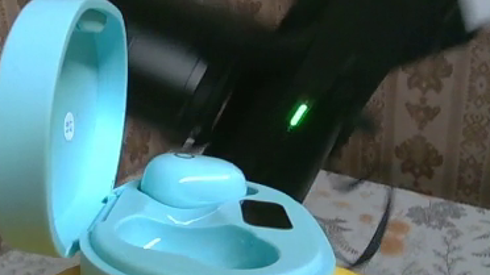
From the camera's view, is the claim 'the earbud at pixel <186, 182> is not right of the lid' mistaken? -> Yes.
Is the right half of the image free of the lid? -> Yes.
Would the earbud at pixel <186, 182> lead if the earbud at pixel <186, 182> and the lid got reeled in toward the camera together? -> No.
